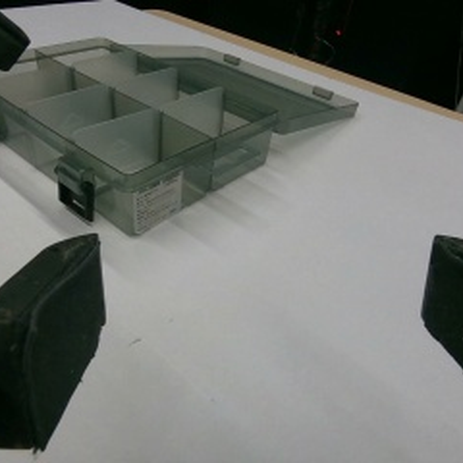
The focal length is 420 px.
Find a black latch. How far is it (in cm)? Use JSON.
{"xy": [74, 178], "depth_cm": 21.9}
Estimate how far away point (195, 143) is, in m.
0.25
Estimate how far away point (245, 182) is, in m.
0.28
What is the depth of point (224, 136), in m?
0.25
